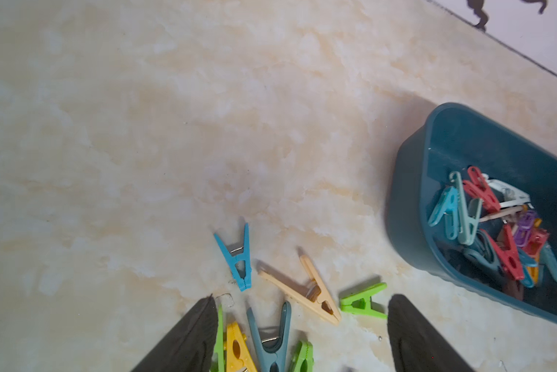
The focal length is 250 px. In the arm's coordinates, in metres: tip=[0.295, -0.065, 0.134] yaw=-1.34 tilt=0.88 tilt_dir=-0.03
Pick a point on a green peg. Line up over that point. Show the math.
Green peg: at (356, 303)
Spot straight below the gripper: (254, 294)
Gap right in the image ≈ 0.092 m
Gap up in the image ≈ -0.008 m
Image right, in the arm's axes = (cos(yaw), sin(yaw)) = (cos(-1.34), sin(-1.34)) = (0.229, -0.973)
Image up, in the arm's axes = (-sin(yaw), cos(yaw)) = (0.973, 0.229)
Move = gap right * image right + gap up * image up = 0.092 * (0.229, -0.973) + (-0.008) * (0.973, 0.229) = (0.013, -0.091) m
Goal = tip + move = (0.295, -0.065) + (0.013, -0.091) = (0.308, -0.156) m
Length of the move = sqrt(0.013^2 + (-0.091)^2) = 0.092 m
Already lined up (within 0.02 m)? 0.092 >= 0.02, so no
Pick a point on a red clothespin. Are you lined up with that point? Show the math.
Red clothespin: at (478, 190)
Spot straight below the gripper: (254, 294)
Gap right in the image ≈ 0.254 m
Gap up in the image ≈ 0.101 m
Image right, in the arm's axes = (cos(yaw), sin(yaw)) = (cos(-1.34), sin(-1.34)) = (0.229, -0.973)
Image up, in the arm's axes = (-sin(yaw), cos(yaw)) = (0.973, 0.229)
Move = gap right * image right + gap up * image up = 0.254 * (0.229, -0.973) + 0.101 * (0.973, 0.229) = (0.156, -0.224) m
Goal = tip + move = (0.295, -0.065) + (0.156, -0.224) = (0.451, -0.289) m
Length of the move = sqrt(0.156^2 + (-0.224)^2) = 0.273 m
Lined up (within 0.02 m)? 0.273 >= 0.02, so no
